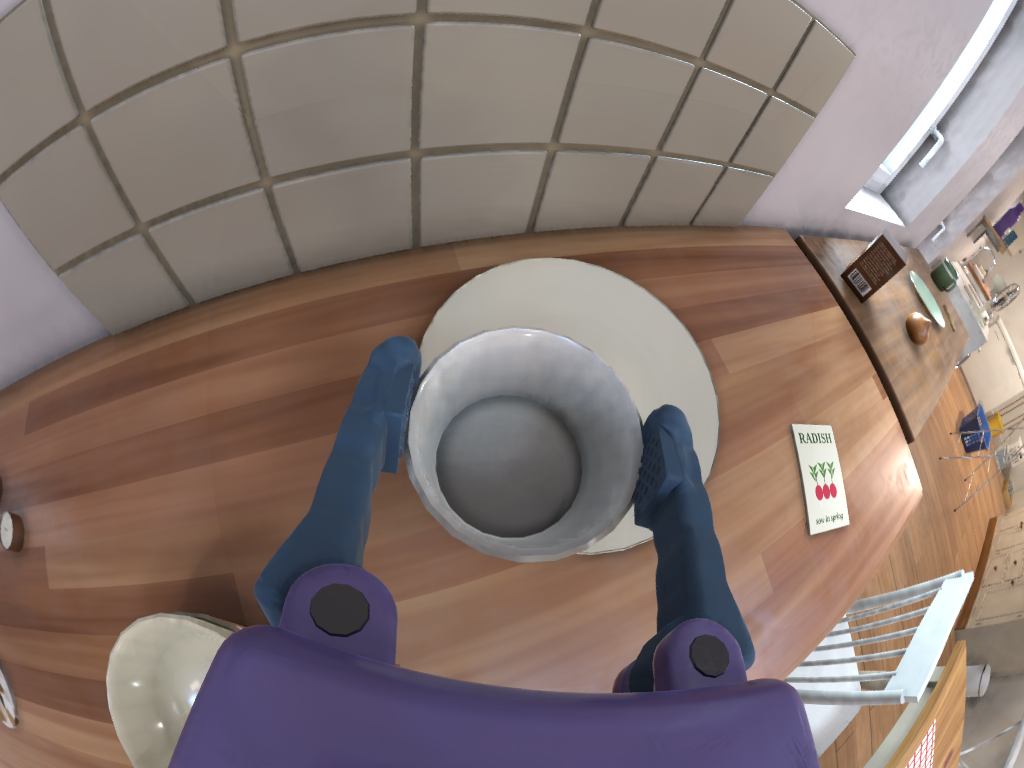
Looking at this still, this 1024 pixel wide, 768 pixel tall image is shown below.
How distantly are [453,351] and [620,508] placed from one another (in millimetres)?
78

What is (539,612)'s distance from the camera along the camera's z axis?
0.215m

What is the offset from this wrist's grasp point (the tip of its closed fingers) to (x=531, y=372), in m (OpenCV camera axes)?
(0.001, -0.013, 0.027)

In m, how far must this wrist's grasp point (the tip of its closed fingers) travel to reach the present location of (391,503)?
0.143

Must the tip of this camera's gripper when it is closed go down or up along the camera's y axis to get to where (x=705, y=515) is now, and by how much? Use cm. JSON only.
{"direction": "down", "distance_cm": 2.7}

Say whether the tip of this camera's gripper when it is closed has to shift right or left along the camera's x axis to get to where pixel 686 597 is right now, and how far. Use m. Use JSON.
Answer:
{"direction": "right", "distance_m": 0.031}

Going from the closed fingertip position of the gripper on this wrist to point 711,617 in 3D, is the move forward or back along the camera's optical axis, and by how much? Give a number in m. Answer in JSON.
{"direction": "back", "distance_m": 0.073}

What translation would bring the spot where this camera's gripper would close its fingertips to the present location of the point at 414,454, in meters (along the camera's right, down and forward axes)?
(-0.037, 0.014, -0.019)

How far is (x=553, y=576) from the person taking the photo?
226mm

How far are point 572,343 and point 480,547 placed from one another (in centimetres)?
8.0

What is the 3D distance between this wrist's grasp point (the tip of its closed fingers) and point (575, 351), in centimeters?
2.8

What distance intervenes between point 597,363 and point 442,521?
7.9cm

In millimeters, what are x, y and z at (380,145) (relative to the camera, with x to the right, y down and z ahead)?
(-88, -159, 215)

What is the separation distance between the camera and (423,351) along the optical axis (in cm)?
26.0

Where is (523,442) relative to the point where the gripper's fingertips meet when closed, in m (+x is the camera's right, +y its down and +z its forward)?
(-0.002, 0.017, 0.033)

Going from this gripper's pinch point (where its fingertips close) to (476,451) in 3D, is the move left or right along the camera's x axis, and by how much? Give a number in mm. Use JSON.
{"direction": "left", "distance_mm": 22}

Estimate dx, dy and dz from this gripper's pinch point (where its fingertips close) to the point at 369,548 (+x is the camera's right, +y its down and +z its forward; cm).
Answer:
(-9.5, 9.4, 7.9)

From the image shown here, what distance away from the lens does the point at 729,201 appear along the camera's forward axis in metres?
0.384

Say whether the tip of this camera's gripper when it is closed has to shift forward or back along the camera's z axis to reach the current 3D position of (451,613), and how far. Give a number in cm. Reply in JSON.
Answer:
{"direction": "forward", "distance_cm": 7.1}

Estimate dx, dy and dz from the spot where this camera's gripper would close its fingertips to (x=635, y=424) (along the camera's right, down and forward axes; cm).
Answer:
(3.7, 0.6, -0.1)
